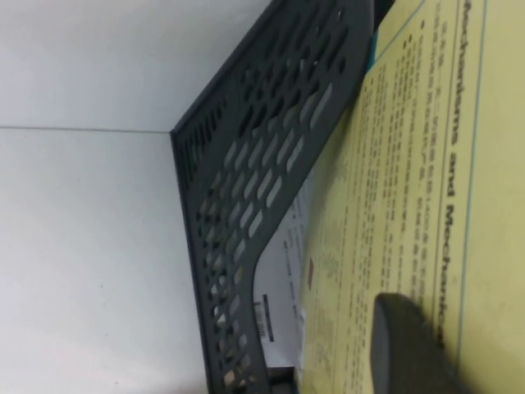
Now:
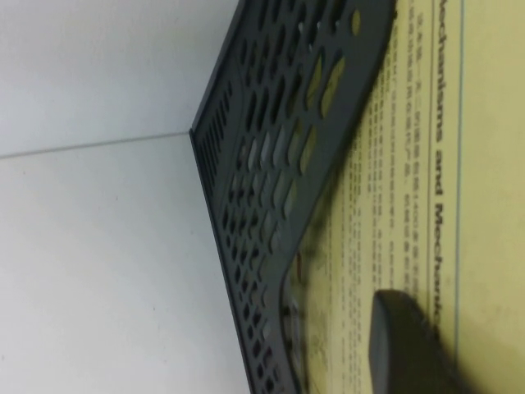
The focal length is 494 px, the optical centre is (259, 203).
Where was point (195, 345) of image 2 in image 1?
[150, 328]
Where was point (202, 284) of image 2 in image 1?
[164, 274]
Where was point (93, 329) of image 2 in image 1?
[61, 300]
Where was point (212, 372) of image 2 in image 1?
[161, 353]
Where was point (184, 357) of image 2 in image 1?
[138, 337]
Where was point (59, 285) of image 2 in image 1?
[36, 255]
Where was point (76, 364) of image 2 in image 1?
[41, 329]
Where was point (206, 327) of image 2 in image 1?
[162, 313]
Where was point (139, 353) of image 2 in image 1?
[100, 327]
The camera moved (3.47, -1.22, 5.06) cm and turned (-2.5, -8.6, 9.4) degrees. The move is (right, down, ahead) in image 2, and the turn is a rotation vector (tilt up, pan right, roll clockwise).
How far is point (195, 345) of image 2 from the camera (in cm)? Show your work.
Same point in image 1: (150, 328)
Lens distortion: small
Corrected for the turn = (150, 328) rotated by (2.5, 8.6, -9.4) degrees = (246, 313)
Shift in x = 246 − 195 = 51 px
Pixels from centre = 246 − 259 = -13 px
Depth = (focal length × move right − pixels from centre × move ahead) ÷ shift = (494 × 3.47 − (-13) × 5.06) ÷ 51 = (1714.18 − (-65.78)) ÷ 51 = 1779.96 ÷ 51 = 34.9 cm
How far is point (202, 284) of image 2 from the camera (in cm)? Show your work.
Same point in image 1: (164, 274)
Lens distortion: small
Corrected for the turn = (164, 274) rotated by (2.5, 8.6, -9.4) degrees = (250, 259)
Shift in x = 250 − 202 = 48 px
Pixels from centre = 250 − 259 = -9 px
Depth = (focal length × move right − pixels from centre × move ahead) ÷ shift = (494 × 3.47 − (-9) × 5.06) ÷ 48 = (1714.18 − (-45.54)) ÷ 48 = 1759.72 ÷ 48 = 36.7 cm
